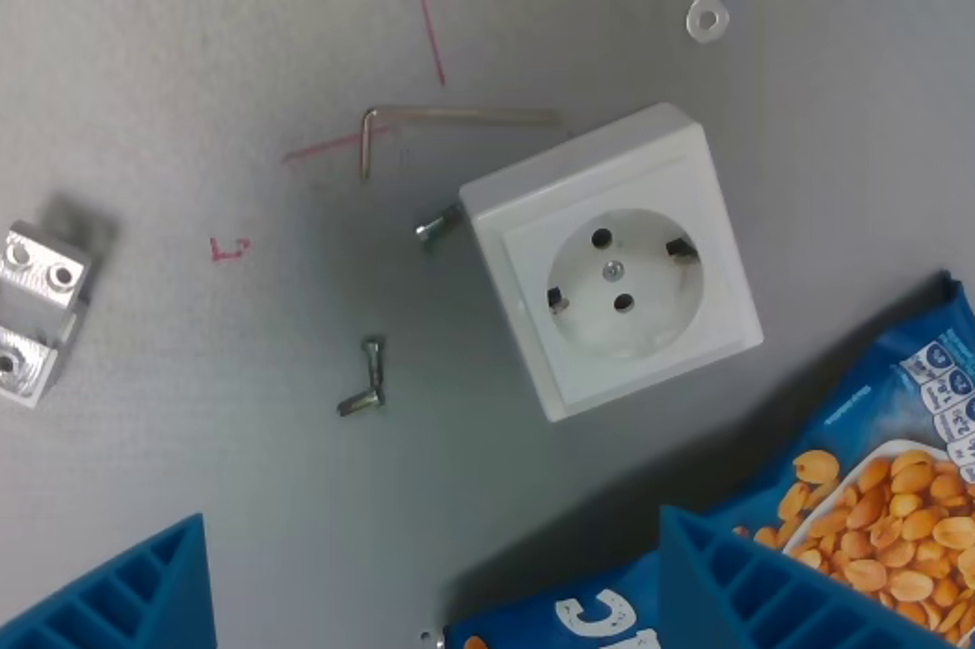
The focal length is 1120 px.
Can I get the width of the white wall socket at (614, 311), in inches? approximately 2.4in
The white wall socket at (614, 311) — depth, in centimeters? approximately 31.3cm
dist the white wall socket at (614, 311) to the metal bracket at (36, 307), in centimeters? approximately 16.2cm
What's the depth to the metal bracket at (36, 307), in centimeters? approximately 31.8cm
